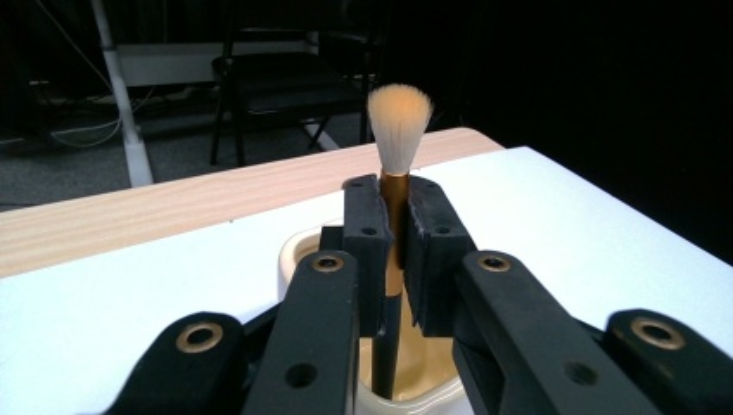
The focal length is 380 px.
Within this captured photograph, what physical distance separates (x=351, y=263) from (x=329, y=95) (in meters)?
1.083

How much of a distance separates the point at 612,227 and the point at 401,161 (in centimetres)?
37.6

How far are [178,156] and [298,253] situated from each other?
4.871 ft

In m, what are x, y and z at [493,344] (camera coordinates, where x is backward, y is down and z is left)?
(-0.062, 0.023, -0.021)

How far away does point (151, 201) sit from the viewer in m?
0.342

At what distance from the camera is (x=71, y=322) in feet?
0.724

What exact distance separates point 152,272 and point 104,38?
1.284 m

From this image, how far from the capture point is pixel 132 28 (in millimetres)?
1431

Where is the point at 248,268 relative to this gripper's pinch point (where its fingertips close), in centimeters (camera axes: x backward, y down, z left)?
(-16.1, 4.3, 9.6)

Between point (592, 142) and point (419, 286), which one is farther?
point (592, 142)

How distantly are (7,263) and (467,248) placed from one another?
338mm

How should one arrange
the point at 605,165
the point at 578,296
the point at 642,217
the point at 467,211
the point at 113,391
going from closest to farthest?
the point at 113,391 < the point at 578,296 < the point at 467,211 < the point at 642,217 < the point at 605,165

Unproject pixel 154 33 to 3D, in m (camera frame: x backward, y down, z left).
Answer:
(-1.461, -0.683, 0.831)

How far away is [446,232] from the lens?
0.084 meters

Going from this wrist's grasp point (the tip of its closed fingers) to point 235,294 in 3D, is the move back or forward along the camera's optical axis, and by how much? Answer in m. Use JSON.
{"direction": "forward", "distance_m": 0.142}

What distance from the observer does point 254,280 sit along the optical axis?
0.265 m

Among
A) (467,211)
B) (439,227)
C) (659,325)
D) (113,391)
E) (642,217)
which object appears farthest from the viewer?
(642,217)

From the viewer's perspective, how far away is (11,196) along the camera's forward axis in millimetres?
1159

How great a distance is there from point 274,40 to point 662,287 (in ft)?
4.752

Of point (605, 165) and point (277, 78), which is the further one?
point (277, 78)

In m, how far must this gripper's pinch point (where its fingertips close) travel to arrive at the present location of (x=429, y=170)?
0.310

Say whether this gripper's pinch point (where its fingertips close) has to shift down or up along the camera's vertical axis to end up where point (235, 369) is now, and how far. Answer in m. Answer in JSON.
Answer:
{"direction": "down", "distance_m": 0.023}

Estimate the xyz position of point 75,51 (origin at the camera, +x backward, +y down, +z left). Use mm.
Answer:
(-1408, -593, 1102)

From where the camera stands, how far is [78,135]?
4.774 feet

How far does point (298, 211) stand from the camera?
1.085 feet

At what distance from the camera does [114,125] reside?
1540mm

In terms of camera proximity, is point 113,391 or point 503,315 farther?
point 113,391
